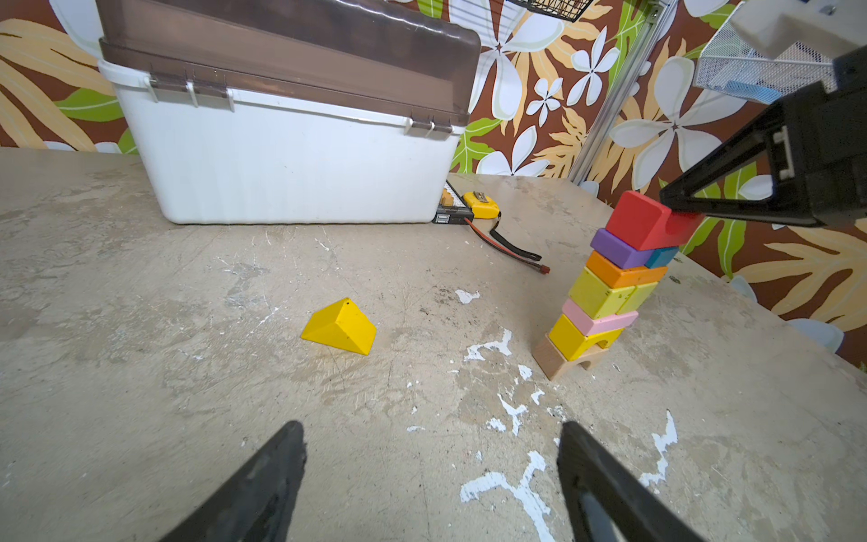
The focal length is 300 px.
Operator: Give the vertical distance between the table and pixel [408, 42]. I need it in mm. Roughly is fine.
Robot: 197
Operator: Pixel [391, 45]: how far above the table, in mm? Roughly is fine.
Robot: 191
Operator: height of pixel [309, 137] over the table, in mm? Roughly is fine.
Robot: 105
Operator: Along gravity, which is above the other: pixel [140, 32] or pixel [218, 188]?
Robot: pixel [140, 32]
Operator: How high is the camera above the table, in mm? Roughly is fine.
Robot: 215
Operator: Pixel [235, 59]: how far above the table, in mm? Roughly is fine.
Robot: 155
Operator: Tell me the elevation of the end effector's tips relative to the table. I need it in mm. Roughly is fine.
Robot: 120
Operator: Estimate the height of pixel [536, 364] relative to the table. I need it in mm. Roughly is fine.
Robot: 0
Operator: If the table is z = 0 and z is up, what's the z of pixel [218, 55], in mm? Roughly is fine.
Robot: 155
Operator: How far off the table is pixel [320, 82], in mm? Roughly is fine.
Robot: 150
